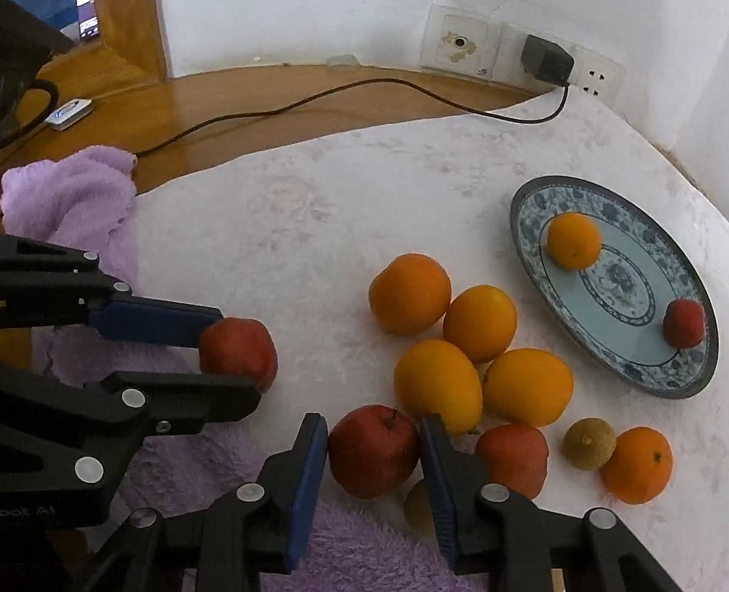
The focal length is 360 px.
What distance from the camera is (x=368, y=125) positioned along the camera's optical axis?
287 mm

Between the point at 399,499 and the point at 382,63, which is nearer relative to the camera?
the point at 399,499

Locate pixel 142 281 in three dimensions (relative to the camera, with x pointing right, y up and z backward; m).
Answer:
(-0.123, 0.011, -0.175)

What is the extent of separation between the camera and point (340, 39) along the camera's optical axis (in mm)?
363

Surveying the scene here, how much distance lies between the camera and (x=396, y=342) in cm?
16.3

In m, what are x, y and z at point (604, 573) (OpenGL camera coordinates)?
(0.046, -0.052, -0.042)

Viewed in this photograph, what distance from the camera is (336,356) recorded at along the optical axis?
0.157 metres

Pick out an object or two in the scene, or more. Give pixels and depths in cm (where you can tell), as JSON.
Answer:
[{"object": "small red fruit", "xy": [683, 322], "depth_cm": 15.4}, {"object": "white cloth", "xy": [269, 231], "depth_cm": 20.1}, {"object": "stemmed red apple", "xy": [373, 449], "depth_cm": 10.6}, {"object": "blue-patterned ceramic plate", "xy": [688, 384]}]

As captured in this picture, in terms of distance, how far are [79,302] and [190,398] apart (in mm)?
64

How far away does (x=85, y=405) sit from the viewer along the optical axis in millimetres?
69

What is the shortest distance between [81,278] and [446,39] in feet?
1.429

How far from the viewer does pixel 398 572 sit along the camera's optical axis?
0.326 feet

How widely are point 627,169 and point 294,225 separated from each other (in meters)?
0.338

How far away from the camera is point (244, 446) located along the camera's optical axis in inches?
4.80

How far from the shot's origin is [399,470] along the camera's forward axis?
0.106m

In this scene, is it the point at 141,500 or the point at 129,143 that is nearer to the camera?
the point at 141,500

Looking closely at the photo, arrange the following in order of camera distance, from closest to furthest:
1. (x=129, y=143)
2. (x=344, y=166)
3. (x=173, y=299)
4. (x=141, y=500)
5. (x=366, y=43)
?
(x=141, y=500)
(x=173, y=299)
(x=344, y=166)
(x=129, y=143)
(x=366, y=43)

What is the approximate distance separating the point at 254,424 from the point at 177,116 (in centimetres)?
32.4
